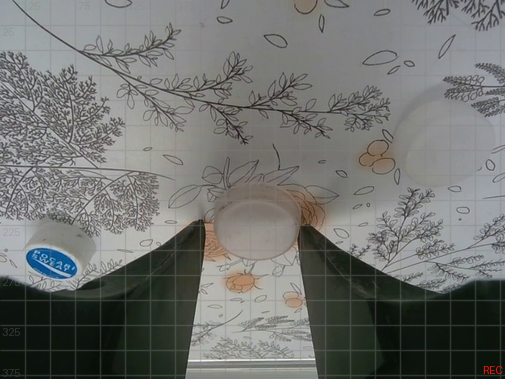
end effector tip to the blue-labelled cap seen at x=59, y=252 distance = 9 cm.
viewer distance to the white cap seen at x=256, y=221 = 14 cm.
